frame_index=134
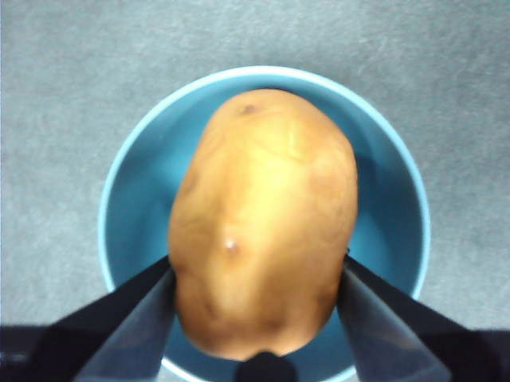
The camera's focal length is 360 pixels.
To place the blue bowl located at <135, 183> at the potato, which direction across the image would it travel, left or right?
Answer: Right.
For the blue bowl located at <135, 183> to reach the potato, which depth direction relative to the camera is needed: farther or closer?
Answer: Closer.
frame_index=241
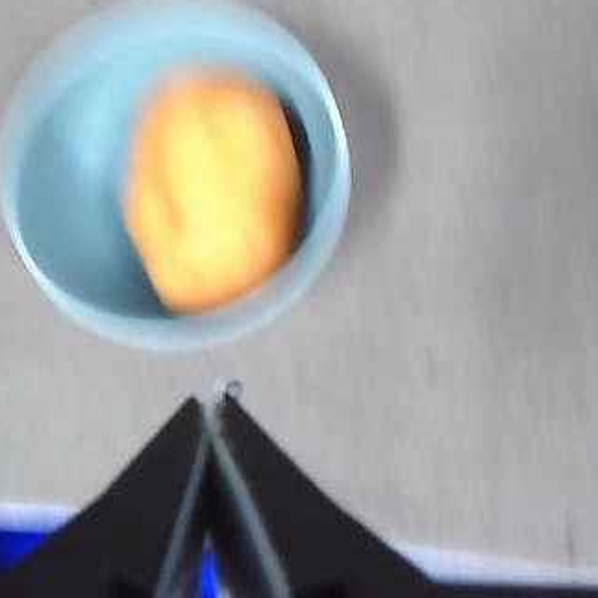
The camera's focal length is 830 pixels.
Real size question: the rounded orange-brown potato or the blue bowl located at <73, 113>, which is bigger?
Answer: The blue bowl.
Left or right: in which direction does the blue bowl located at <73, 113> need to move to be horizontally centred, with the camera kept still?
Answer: Right.
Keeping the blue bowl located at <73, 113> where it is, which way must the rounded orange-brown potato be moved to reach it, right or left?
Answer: Left.
